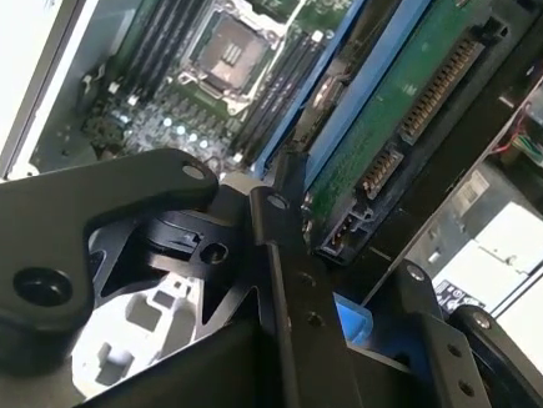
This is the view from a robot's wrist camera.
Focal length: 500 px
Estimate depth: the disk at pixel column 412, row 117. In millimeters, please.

~117 mm

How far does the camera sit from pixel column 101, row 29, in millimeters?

~422 mm

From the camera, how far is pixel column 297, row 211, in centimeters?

~12.1 cm

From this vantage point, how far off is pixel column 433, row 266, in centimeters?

~42.2 cm

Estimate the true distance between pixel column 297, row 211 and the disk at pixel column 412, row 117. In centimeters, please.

~3.6 cm

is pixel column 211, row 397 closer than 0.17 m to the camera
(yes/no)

Yes

